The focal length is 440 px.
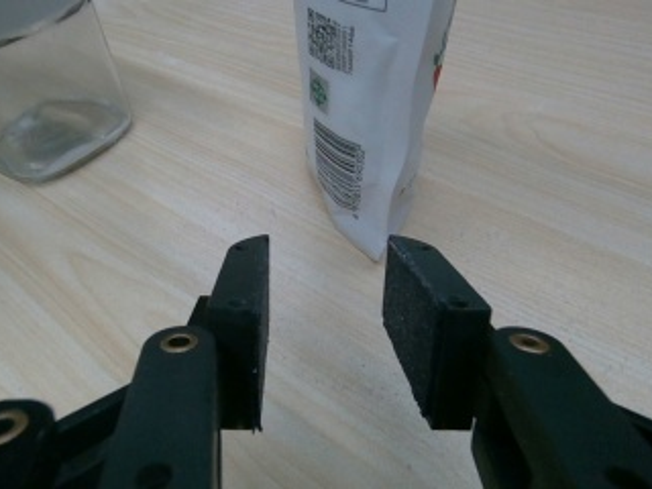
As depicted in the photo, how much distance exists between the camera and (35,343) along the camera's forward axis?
150mm

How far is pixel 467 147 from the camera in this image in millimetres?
224

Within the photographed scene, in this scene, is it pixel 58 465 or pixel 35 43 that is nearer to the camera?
pixel 58 465

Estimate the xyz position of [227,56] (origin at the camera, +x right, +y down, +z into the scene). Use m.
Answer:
(-0.065, -0.123, 0.285)

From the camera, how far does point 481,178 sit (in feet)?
0.690

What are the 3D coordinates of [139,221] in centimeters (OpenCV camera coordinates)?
(-8.3, -1.0, 19.0)

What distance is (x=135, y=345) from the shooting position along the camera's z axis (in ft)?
0.496

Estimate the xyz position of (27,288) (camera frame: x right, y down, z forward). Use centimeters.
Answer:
(-11.8, 1.7, 16.6)

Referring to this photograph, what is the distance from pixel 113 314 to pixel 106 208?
0.059 metres

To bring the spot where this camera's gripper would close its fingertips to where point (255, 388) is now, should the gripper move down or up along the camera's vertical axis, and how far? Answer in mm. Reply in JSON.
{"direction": "down", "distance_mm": 18}

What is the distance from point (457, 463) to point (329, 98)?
0.391 ft

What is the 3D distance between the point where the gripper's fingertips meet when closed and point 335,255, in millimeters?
67

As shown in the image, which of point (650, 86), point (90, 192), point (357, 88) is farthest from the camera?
point (650, 86)

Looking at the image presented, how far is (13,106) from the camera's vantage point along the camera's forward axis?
0.580ft

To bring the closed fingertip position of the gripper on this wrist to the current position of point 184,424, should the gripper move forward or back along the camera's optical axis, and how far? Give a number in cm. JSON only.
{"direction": "back", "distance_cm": 6.0}

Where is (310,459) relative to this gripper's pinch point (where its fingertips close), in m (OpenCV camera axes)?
(-0.004, 0.057, 0.017)

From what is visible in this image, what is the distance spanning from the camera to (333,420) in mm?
137

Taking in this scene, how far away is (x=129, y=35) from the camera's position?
12.05 inches

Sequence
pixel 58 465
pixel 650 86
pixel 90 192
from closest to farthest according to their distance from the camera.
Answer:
pixel 58 465 → pixel 90 192 → pixel 650 86

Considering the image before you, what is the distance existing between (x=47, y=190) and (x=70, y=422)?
0.589 ft

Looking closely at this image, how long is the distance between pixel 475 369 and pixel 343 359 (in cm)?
7.7

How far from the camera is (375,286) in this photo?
171 mm

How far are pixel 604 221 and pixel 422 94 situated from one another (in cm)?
10.9

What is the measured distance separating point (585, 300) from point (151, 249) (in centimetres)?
16.9

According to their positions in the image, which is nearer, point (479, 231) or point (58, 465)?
point (58, 465)

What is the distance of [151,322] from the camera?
15.7 cm
